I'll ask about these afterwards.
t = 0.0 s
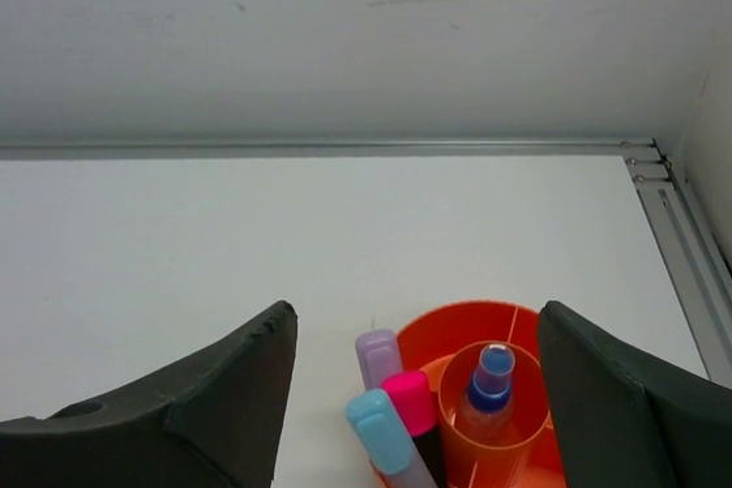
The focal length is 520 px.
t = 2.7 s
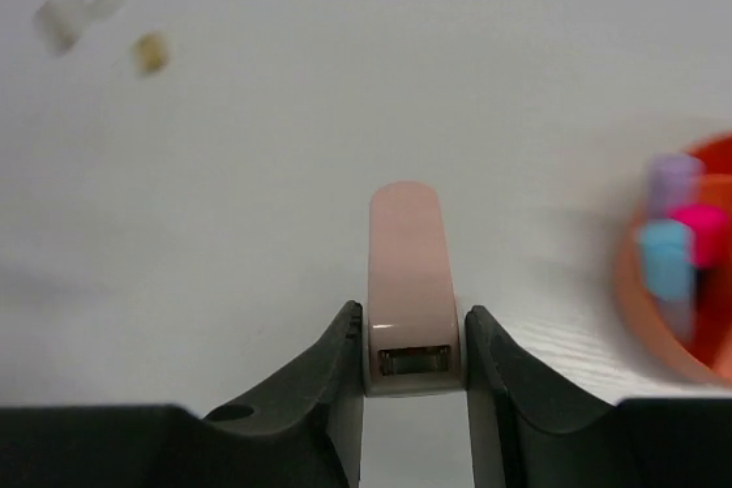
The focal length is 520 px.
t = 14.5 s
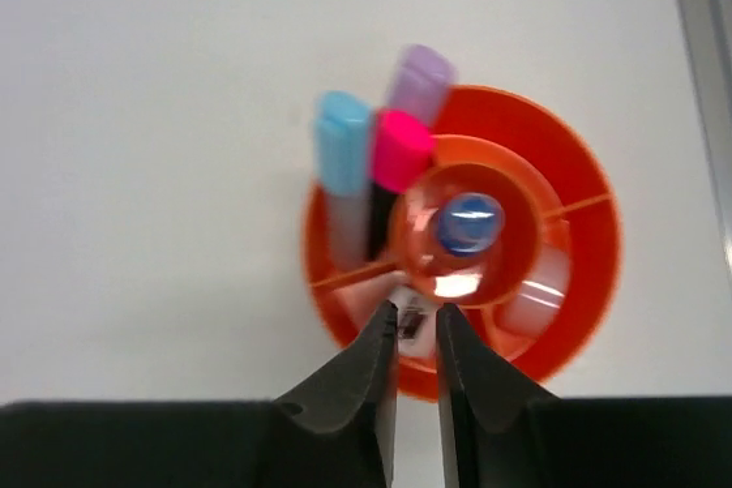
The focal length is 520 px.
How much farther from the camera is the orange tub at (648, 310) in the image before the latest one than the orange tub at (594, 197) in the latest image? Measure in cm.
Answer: 3.9
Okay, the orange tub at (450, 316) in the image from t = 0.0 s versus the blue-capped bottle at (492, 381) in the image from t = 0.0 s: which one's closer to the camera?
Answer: blue-capped bottle
